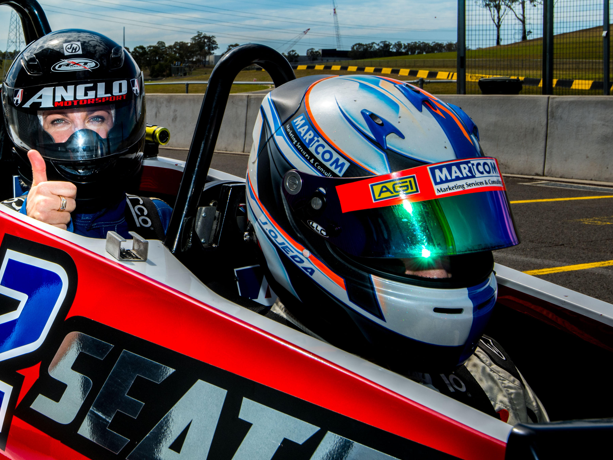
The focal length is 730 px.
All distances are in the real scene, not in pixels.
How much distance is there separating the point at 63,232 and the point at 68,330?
25 centimetres

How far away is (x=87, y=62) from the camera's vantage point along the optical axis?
8.17 feet

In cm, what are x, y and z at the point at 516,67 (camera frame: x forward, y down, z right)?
(1181, -261, 336)

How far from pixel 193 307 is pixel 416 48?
75.9 metres

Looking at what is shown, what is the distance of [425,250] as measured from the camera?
1.48 m

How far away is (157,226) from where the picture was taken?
8.66 ft

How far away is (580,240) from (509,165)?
3637 mm

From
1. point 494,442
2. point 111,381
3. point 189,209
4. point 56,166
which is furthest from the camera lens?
point 56,166

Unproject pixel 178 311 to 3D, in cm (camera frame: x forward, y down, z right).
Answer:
(145, 16, -25)

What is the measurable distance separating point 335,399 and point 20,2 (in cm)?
282

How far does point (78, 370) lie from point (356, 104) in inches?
33.4

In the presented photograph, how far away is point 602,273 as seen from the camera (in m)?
4.83

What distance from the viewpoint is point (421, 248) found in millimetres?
1478

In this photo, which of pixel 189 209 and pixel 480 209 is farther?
pixel 189 209

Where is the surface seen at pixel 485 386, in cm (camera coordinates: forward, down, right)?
(181, 38, 44)

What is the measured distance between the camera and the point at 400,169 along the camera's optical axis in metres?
1.53

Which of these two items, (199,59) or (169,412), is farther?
(199,59)

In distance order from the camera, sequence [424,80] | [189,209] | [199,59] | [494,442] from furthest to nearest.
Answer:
[199,59] > [424,80] > [189,209] > [494,442]

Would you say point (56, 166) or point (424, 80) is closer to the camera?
point (56, 166)

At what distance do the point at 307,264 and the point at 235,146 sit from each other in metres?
10.5

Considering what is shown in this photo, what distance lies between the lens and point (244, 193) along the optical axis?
235cm

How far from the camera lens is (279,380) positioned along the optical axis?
1.34 meters

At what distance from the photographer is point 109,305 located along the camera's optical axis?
1514 millimetres
